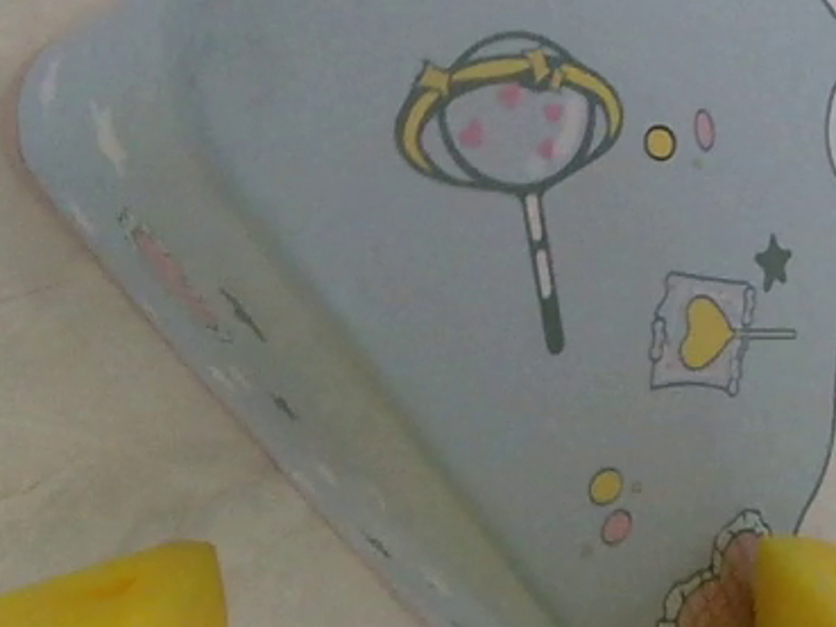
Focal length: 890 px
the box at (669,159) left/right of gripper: Right
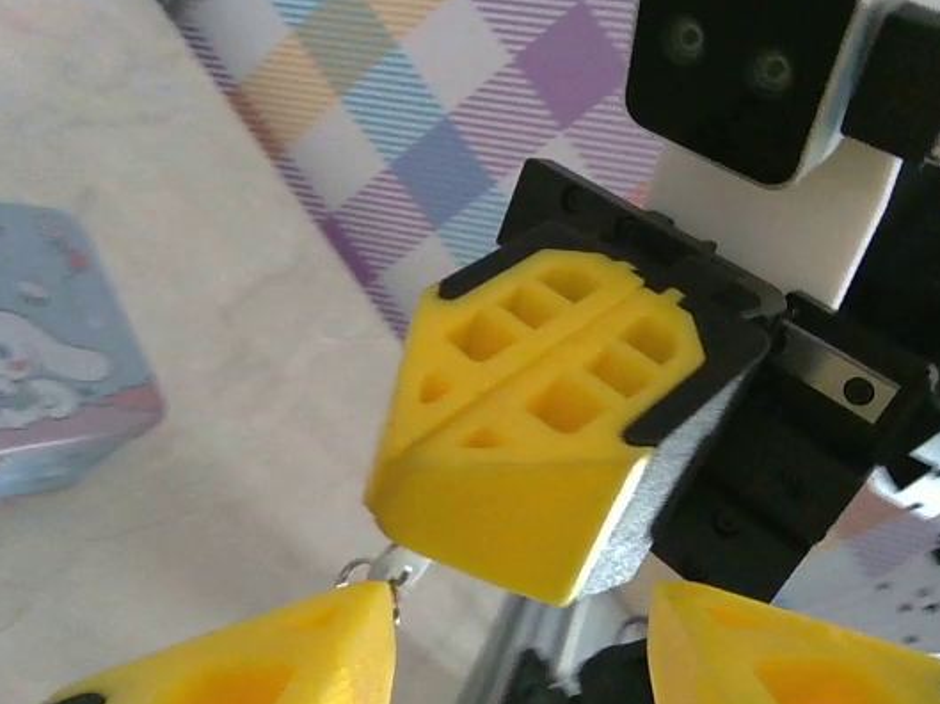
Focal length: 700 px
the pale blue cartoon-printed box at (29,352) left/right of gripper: Left
